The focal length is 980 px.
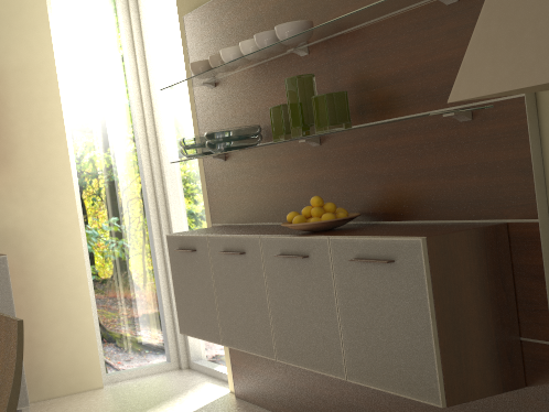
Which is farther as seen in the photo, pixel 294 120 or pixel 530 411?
pixel 294 120

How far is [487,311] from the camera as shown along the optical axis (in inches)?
132

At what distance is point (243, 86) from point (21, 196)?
6.57 ft

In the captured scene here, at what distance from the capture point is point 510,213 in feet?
11.0

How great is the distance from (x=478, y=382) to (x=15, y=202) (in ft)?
12.6

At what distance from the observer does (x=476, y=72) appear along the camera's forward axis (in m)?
2.64

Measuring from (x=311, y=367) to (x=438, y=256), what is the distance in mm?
1024

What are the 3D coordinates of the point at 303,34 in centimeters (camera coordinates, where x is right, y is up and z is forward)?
(11, 68, 396)

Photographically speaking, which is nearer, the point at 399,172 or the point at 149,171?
the point at 399,172

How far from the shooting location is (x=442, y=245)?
10.7 ft

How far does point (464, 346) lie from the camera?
3301mm

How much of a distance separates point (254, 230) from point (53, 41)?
2576mm

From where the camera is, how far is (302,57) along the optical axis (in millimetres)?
4488

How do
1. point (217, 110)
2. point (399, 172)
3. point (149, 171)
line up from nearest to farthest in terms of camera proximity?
1. point (399, 172)
2. point (217, 110)
3. point (149, 171)

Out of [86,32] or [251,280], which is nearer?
[251,280]

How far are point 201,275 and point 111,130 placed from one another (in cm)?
202

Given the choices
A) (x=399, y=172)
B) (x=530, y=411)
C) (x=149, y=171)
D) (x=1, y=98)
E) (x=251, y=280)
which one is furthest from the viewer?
(x=149, y=171)

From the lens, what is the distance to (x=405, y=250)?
333 centimetres

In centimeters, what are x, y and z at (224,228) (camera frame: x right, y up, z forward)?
(-27, -12, 525)

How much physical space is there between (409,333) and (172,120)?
11.4 ft

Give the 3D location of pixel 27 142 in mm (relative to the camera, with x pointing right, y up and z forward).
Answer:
(-1623, 419, 6325)

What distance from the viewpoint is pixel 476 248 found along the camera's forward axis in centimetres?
333

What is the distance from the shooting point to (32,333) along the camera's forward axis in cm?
631
